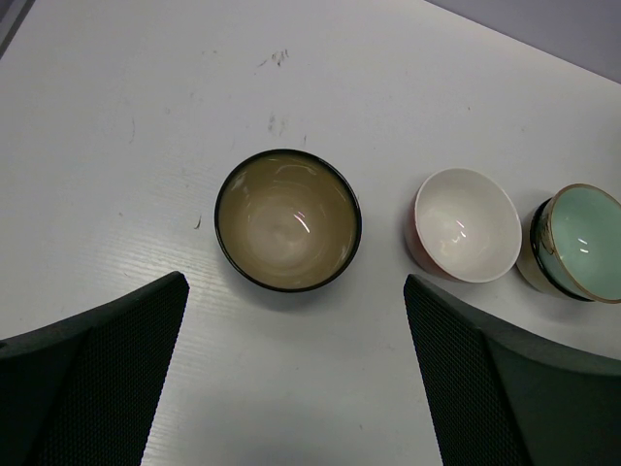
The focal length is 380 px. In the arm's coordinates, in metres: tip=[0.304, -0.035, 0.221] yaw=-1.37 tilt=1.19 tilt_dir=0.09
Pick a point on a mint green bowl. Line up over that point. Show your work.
Mint green bowl: at (578, 227)
Where the gripper would land: (243, 319)
Gap right in the image ~ 0.352 m
Gap up in the image ~ 0.104 m
Image right, in the arm's axes = (cos(yaw), sin(yaw)) = (cos(-1.37), sin(-1.37)) = (0.199, -0.980)
Image up, in the arm's axes = (-sin(yaw), cos(yaw)) = (0.980, 0.199)
Move = gap right * image right + gap up * image up = 0.352 * (0.199, -0.980) + 0.104 * (0.980, 0.199) = (0.172, -0.324) m
New position = tip + move = (0.304, -0.035) + (0.172, -0.324) = (0.476, -0.359) m
Distance to move = sqrt(0.172**2 + (-0.324)**2) = 0.367 m
Lined up to begin with (within 0.02 m)? 0.367 >= 0.02, so no
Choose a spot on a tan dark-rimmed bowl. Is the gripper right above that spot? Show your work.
Tan dark-rimmed bowl: at (287, 217)
Where the gripper would land: (243, 319)
Gap right in the image ~ 0.034 m
Gap up in the image ~ 0.094 m
Image right, in the arm's axes = (cos(yaw), sin(yaw)) = (cos(-1.37), sin(-1.37)) = (0.199, -0.980)
Image up, in the arm's axes = (-sin(yaw), cos(yaw)) = (0.980, 0.199)
Move = gap right * image right + gap up * image up = 0.034 * (0.199, -0.980) + 0.094 * (0.980, 0.199) = (0.099, -0.015) m
New position = tip + move = (0.304, -0.035) + (0.099, -0.015) = (0.403, -0.050) m
Distance to move = sqrt(0.099**2 + (-0.015)**2) = 0.100 m
Lined up (within 0.02 m)? 0.100 >= 0.02, so no
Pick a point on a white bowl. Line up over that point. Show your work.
White bowl: at (467, 220)
Where the gripper would land: (243, 319)
Gap right in the image ~ 0.229 m
Gap up in the image ~ 0.108 m
Image right, in the arm's axes = (cos(yaw), sin(yaw)) = (cos(-1.37), sin(-1.37)) = (0.199, -0.980)
Image up, in the arm's axes = (-sin(yaw), cos(yaw)) = (0.980, 0.199)
Move = gap right * image right + gap up * image up = 0.229 * (0.199, -0.980) + 0.108 * (0.980, 0.199) = (0.151, -0.203) m
New position = tip + move = (0.304, -0.035) + (0.151, -0.203) = (0.455, -0.238) m
Distance to move = sqrt(0.151**2 + (-0.203)**2) = 0.253 m
Lined up to begin with (within 0.02 m)? 0.253 >= 0.02, so no
